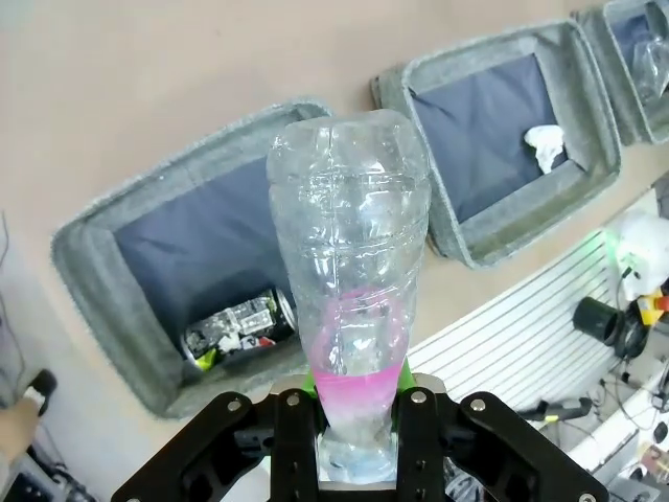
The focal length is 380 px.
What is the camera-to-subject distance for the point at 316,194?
9.0 cm

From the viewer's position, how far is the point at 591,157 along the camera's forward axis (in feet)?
1.409

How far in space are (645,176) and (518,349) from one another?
418mm

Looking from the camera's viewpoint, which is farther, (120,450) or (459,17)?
(120,450)

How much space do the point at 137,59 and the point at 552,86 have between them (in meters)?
0.503

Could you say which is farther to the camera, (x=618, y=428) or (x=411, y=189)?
(x=618, y=428)

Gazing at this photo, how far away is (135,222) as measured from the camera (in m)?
0.353

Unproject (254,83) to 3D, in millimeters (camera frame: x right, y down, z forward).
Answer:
(-86, -177, 355)

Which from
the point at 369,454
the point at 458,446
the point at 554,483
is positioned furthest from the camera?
the point at 369,454

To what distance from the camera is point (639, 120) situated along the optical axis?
39.3cm

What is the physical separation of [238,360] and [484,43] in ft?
1.447

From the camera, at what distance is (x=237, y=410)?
0.102m

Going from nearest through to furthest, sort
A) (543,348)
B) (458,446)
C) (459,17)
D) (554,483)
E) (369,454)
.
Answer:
(554,483)
(458,446)
(369,454)
(459,17)
(543,348)

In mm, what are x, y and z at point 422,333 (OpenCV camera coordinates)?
(105, 97, 461)

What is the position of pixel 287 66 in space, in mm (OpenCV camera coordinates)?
(-53, -196, 358)

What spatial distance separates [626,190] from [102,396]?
1775 millimetres

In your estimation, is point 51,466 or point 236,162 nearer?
point 236,162

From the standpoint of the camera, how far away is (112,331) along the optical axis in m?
0.330

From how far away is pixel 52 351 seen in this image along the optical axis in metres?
1.178

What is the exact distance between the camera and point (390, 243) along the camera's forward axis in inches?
3.78

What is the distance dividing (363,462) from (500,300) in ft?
1.955

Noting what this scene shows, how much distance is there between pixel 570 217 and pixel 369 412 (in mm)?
388

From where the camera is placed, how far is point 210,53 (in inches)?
13.27
